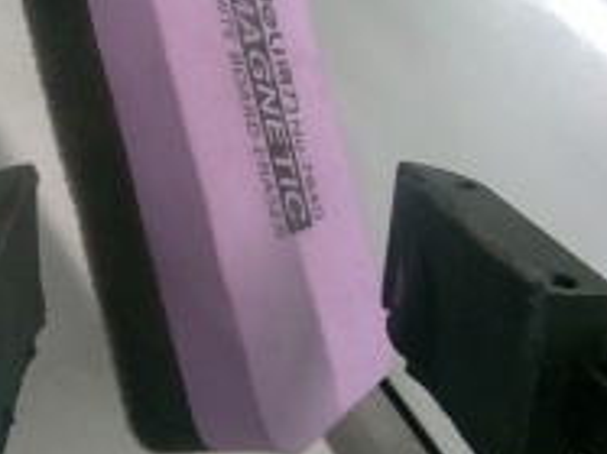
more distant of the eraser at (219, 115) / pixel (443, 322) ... eraser at (219, 115)
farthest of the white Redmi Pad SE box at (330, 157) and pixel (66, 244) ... can't see any white Redmi Pad SE box
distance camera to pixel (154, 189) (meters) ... 0.11
